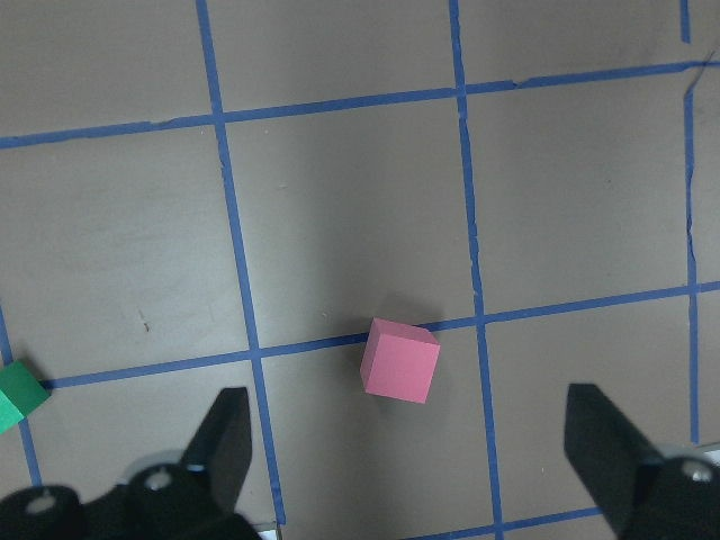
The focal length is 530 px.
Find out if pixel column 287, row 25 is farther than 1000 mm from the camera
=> No.
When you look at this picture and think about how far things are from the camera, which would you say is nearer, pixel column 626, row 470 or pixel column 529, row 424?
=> pixel column 626, row 470
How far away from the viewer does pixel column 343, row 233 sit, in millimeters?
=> 526
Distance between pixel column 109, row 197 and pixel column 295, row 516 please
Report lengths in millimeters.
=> 380
